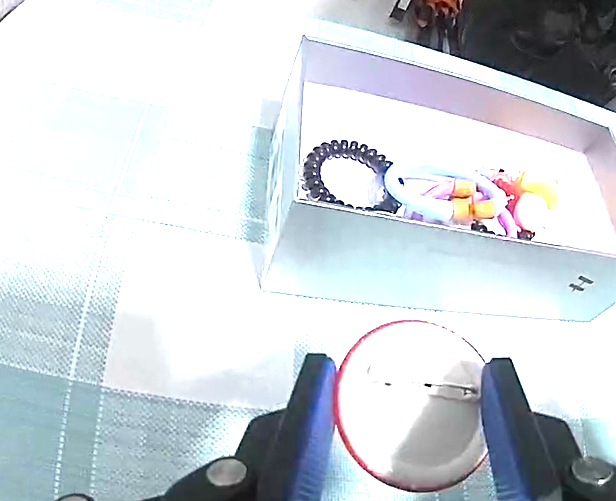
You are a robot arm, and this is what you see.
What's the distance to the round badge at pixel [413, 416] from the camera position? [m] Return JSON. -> {"result_m": 0.116}
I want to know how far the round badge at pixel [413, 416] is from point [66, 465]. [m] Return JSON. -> {"result_m": 0.126}
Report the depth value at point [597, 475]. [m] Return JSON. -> {"result_m": 0.068}
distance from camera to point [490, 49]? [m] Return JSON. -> {"result_m": 0.544}
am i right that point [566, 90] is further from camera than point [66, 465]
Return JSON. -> {"result": true}
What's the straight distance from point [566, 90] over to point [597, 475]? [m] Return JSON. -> {"result_m": 0.525}
